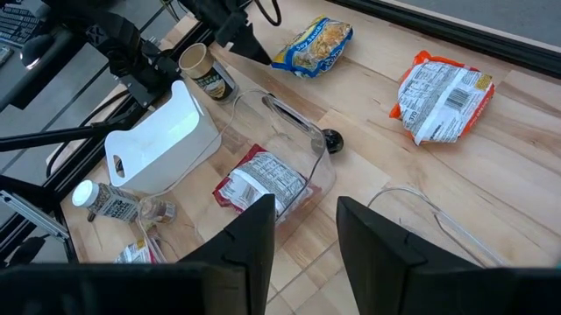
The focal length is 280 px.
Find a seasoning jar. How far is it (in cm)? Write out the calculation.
Location: (111, 202)
Edges: (102, 214), (109, 185)
Size in pixels = sqrt((109 - 102)^2 + (214 - 185)^2) = 30 px
Physical size: about 5.2 cm
Depth = focal length * physical size / size in pixels = 280 * 5.2 / 30 = 48.5 cm
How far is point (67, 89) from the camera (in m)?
2.50
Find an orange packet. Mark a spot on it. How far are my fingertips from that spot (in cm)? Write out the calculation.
Where the fingertips would meet: pixel (308, 207), depth: about 10.9 cm
Orange packet: pixel (447, 91), depth: about 36.8 cm
Forward = object depth - fingertip depth = 36.8 - 10.9 = 25.9 cm
Right of the fingertips: about 20.6 cm
Down from the fingertips: about -10.7 cm
Straight-line distance = sqrt(forward^2 + right^2 + down^2) = sqrt(25.9^2 + 20.6^2 + (-10.7)^2) = 34.8 cm
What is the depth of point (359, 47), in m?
0.50
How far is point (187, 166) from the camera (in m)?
0.52
